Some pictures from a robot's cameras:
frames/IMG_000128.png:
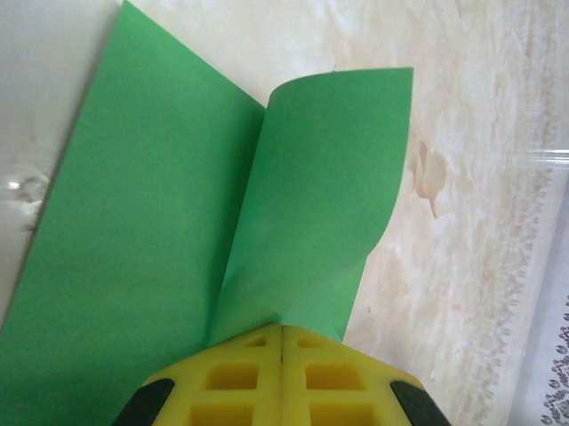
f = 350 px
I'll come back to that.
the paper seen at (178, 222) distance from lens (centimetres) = 6.7
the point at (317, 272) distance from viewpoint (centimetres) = 7.2
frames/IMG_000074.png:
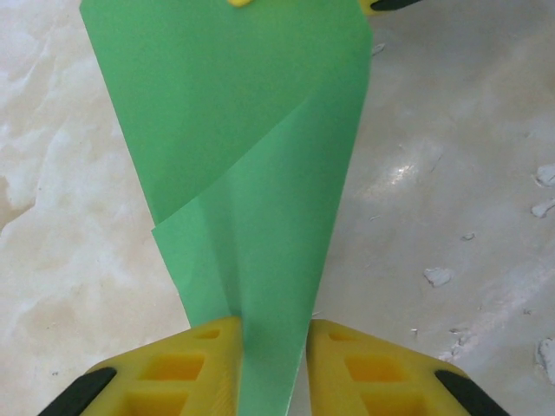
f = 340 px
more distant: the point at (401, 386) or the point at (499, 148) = point at (499, 148)
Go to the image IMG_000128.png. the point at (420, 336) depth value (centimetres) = 18.6
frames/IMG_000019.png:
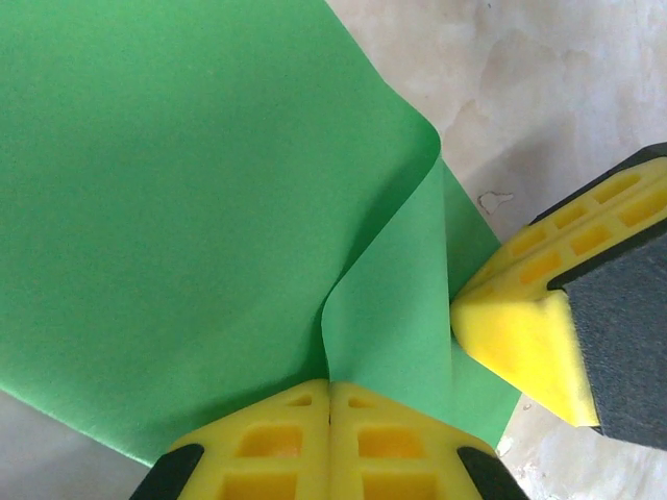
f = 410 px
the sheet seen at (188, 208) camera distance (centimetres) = 7.9
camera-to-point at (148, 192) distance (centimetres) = 7.6
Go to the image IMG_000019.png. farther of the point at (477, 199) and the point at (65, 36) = point at (477, 199)
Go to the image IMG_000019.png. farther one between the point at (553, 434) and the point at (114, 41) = point at (553, 434)
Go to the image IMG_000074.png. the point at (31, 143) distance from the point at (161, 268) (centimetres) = 7.7
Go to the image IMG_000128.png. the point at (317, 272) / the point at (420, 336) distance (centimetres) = 14.3
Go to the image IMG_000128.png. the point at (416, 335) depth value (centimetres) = 18.1
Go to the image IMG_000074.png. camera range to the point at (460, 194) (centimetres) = 11.1
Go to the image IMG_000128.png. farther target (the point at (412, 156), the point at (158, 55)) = point at (412, 156)
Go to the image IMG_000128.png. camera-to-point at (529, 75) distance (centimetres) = 28.3
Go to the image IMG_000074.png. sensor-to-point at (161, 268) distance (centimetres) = 12.6
